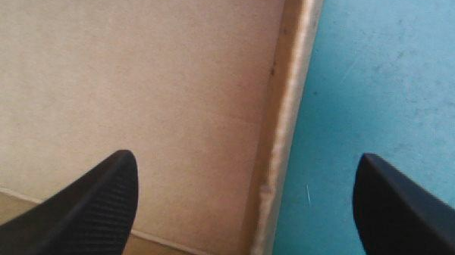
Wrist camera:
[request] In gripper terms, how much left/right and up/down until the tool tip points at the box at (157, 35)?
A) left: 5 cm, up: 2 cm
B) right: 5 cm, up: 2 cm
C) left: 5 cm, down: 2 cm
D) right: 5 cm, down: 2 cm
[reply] A) left: 5 cm, up: 2 cm
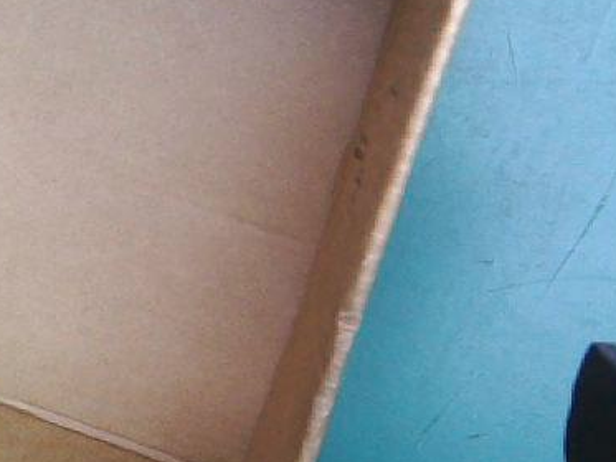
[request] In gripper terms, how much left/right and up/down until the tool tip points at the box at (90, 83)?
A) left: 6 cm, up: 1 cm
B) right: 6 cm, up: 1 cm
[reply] A) left: 6 cm, up: 1 cm
